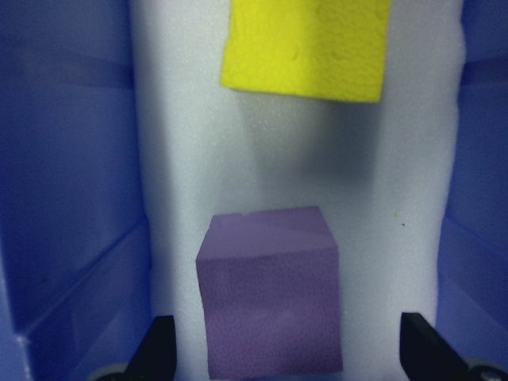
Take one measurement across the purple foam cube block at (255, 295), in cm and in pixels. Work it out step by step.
Real span ≈ 5.7 cm
Edge pixels: (201, 300), (339, 288)
Span in the image = sqrt((339 - 201)^2 + (300 - 288)^2) = 139 px
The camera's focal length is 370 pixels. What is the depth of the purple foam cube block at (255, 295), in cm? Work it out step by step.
Depth = focal length * real span / span in the image = 370 * 5.7 / 139 = 15.2 cm
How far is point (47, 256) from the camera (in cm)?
12.5
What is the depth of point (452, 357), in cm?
11.1
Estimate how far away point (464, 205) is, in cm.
18.7
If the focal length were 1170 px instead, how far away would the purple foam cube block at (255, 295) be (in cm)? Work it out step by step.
Depth = focal length * real span / span in the image = 1170 * 5.7 / 139 = 48.0 cm
